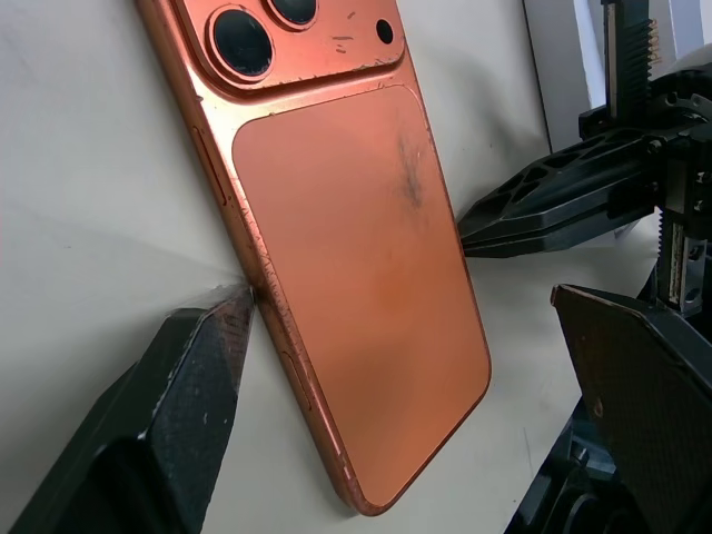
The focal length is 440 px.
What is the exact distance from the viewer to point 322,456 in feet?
0.360

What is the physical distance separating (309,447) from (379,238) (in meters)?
0.056

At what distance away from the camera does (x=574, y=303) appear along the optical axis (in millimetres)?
94

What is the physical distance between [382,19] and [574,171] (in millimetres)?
79

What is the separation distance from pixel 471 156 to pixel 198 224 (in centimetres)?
11.4

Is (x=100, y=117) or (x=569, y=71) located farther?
(x=569, y=71)

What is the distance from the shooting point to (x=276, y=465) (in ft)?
0.344

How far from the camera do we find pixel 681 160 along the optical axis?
5.49 inches

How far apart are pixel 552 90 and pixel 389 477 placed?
19.4 centimetres

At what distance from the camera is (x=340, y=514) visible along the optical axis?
0.382ft

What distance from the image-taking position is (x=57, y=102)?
0.077 m

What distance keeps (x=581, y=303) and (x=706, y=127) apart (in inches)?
3.80

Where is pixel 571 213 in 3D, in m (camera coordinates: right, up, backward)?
(0.069, 0.018, -0.140)

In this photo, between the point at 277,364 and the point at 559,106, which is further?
the point at 559,106

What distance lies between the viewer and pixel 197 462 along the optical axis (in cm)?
6.8

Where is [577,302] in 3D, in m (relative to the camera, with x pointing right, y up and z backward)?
(0.047, -0.007, -0.093)

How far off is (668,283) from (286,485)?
14.8 centimetres

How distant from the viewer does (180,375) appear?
0.209 ft

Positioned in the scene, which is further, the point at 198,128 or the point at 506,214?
the point at 506,214

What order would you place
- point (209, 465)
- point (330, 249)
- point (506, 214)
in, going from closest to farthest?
point (209, 465) < point (330, 249) < point (506, 214)

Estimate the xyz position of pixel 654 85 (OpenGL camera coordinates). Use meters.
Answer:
(0.111, 0.068, -0.160)

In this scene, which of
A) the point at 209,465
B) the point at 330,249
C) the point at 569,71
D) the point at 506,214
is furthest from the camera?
the point at 569,71

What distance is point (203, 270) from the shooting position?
95 millimetres
